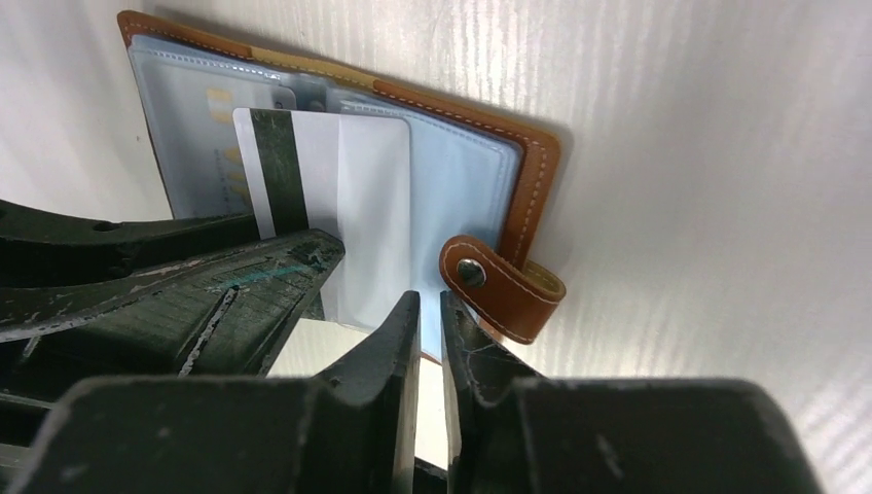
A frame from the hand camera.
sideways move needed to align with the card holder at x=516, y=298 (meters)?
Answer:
0.026 to the right
